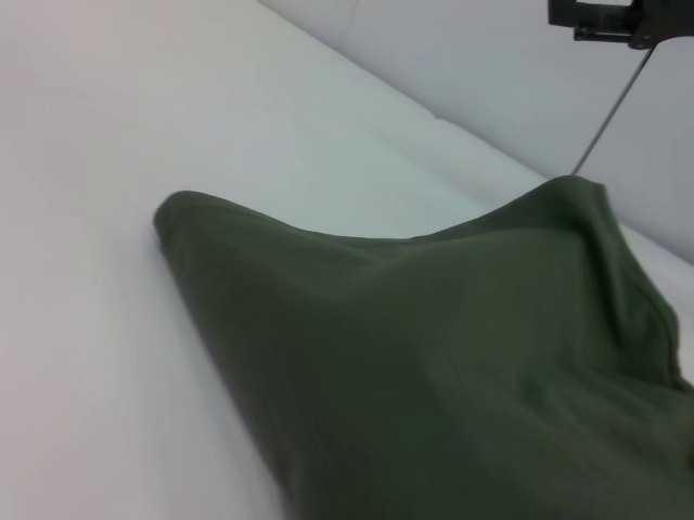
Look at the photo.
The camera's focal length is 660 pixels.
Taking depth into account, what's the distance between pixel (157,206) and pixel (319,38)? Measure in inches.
27.3 in
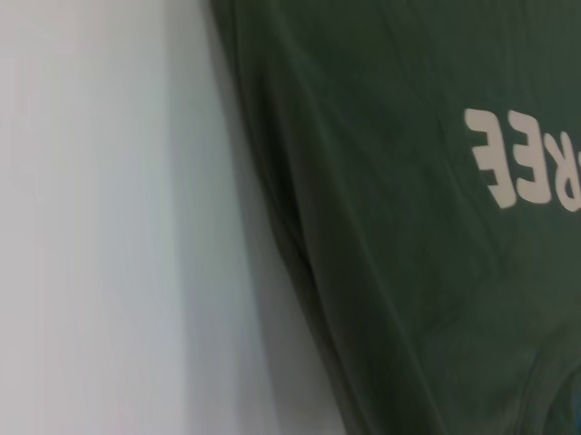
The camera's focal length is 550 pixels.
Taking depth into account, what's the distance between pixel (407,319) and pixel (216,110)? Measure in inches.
4.6 in
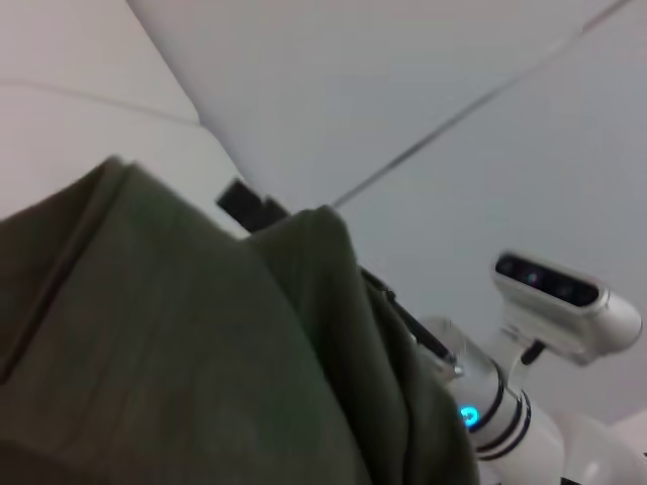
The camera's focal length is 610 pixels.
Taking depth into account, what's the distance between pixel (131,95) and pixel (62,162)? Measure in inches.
8.0 in
